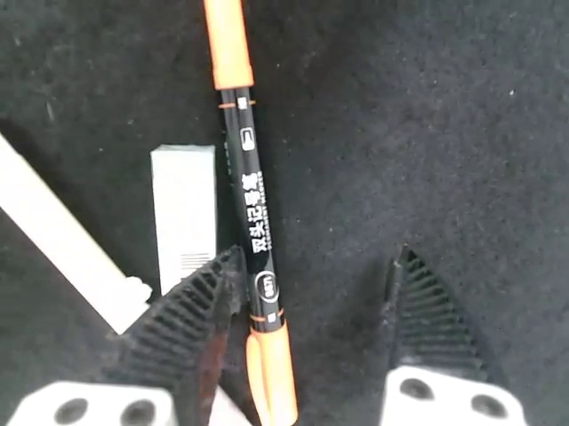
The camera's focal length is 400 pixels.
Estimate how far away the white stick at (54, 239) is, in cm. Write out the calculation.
Real size ≈ 1.4 cm
Endpoints: (42, 251), (75, 219)
Size in pixels = √((75 - 42)² + (251 - 219)²) = 46 px
Distance from the camera = focal length · real size / size in pixels = 400 · 1.4 / 46 = 12.2 cm
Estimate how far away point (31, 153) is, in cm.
11.9
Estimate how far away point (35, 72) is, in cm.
11.3
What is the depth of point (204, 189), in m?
0.121
